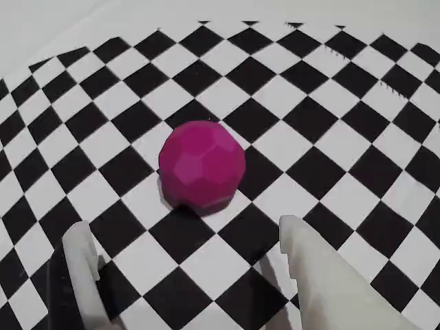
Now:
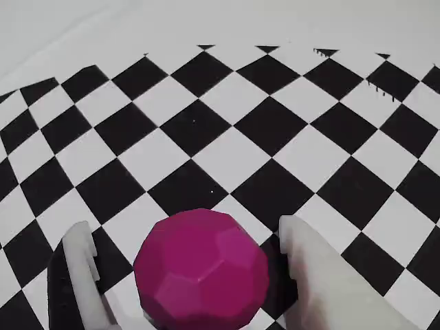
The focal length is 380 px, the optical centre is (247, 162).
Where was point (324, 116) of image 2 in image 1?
[289, 69]
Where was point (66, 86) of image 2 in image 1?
[97, 52]
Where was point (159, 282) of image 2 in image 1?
[177, 160]
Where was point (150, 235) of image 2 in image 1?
[170, 136]
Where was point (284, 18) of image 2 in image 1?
out of view
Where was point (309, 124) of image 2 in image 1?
[278, 74]
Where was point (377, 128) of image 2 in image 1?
[329, 78]
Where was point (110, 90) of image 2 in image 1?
[133, 54]
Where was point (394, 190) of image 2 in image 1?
[340, 119]
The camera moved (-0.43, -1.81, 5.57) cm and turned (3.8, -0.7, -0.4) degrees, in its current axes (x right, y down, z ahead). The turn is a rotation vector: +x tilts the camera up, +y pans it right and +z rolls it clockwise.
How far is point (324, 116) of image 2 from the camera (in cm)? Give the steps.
In image 1: (289, 69)
Lens distortion: small
Corrected for the turn = (289, 69) rotated by (-3.8, 0.7, 0.4) degrees = (294, 96)
Disparity in x = 294 - 324 = -30 px
Pixels from centre = 294 - 247 = 47 px
Depth = (focal length * move right - pixels from centre * move ahead) / disparity = (380 * (-0.43) - 47 * 5.57) / (-30) = (-163.4 - 261.79) / (-30) = -425.19 / (-30) = 14.2 cm
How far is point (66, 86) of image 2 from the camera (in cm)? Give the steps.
In image 1: (97, 52)
Lens distortion: too large to triangulate
Depth by eye: about 15.5 cm
